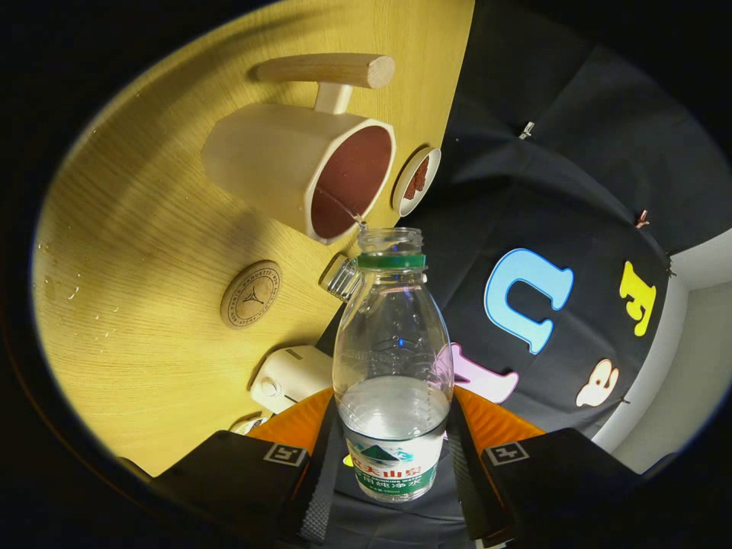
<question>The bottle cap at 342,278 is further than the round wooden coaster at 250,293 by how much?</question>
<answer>about 156 mm</answer>
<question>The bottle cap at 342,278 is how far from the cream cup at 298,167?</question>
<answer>about 352 mm</answer>
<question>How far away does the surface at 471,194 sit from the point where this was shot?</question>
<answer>about 752 mm</answer>
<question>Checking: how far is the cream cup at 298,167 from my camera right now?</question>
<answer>about 86 mm</answer>
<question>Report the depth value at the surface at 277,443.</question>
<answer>about 70 mm</answer>
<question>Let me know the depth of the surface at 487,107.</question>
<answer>about 647 mm</answer>
